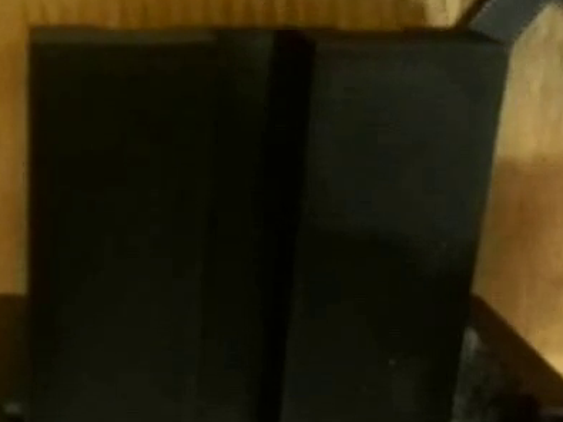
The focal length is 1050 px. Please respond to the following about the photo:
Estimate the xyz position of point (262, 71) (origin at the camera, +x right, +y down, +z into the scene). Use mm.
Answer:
(-3, -20, 151)

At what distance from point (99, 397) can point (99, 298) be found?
0.59 inches

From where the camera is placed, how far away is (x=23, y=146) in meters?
0.172

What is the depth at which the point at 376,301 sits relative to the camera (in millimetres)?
155

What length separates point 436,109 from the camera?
0.486 ft

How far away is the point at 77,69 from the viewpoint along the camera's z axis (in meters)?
0.133

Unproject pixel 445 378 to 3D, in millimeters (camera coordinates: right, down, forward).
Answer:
(23, 24, 161)

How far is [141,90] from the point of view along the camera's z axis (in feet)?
0.444

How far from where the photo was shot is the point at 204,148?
0.140m

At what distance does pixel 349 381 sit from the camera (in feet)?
0.515

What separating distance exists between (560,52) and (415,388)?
57 mm

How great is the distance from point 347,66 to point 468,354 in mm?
47

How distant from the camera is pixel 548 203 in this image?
18.4cm

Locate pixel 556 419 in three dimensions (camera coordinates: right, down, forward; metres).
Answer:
(0.032, 0.025, 0.138)

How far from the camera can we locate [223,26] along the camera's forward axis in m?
0.152

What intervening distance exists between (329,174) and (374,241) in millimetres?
12

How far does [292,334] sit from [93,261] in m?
0.031
